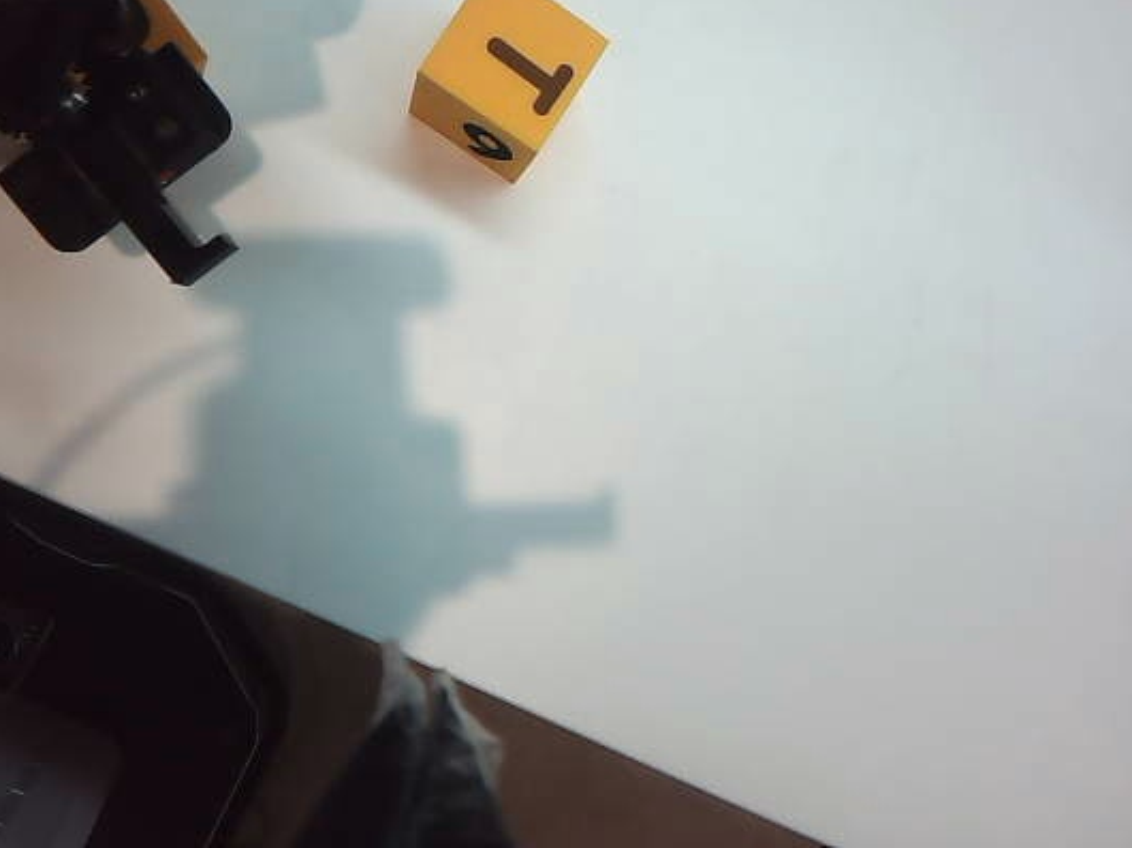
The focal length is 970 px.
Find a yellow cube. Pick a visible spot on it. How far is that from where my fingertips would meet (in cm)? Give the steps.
Where the fingertips would meet: pixel (423, 710), depth ~ 9.6 cm
Yellow cube: pixel (513, 58), depth ~ 34.2 cm
Ahead = object depth - fingertip depth = 34.2 - 9.6 = 24.6 cm
Right of the fingertips ~ 0.9 cm
Down from the fingertips ~ -13.3 cm
Straight-line distance = sqrt(ahead**2 + right**2 + down**2) = sqrt(24.6**2 + 0.9**2 + (-13.3)**2) = 28.0 cm
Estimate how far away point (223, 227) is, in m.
0.370
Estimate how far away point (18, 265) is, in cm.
35.6
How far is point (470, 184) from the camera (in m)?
0.388
